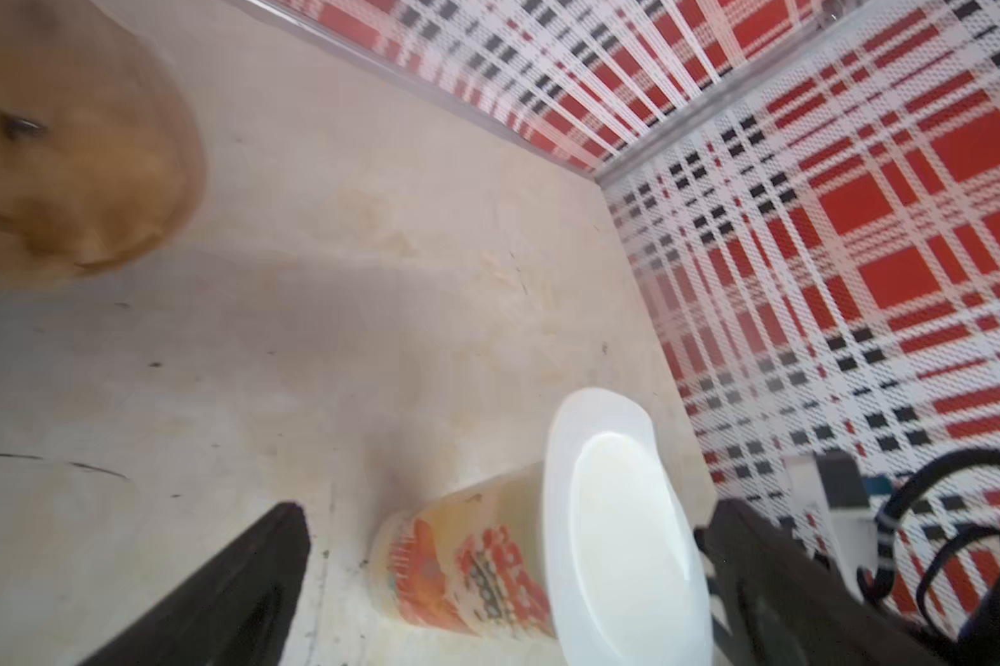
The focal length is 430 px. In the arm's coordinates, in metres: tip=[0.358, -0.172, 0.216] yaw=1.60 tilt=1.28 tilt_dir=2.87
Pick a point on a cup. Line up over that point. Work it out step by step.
Cup: at (464, 564)
Spot straight below the gripper: (215, 598)
Gap right in the picture ≈ 0.075 m
Gap up in the picture ≈ 0.010 m
Picture right, in the arm's axes = (cos(yaw), sin(yaw)) = (cos(1.60), sin(1.60)) = (-0.029, 1.000)
Picture up, in the arm's axes = (-sin(yaw), cos(yaw)) = (-1.000, -0.029)
Move = gap right × picture right + gap up × picture up = 0.075 × (-0.029, 1.000) + 0.010 × (-1.000, -0.029) = (-0.012, 0.075) m
Target = tip + move = (0.358, -0.172) + (-0.012, 0.075) = (0.346, -0.097) m
Length of the move = √((-0.012)² + 0.075²) = 0.076 m
Lined up before the move (within 0.02 m)? 0.076 ≥ 0.02, so no
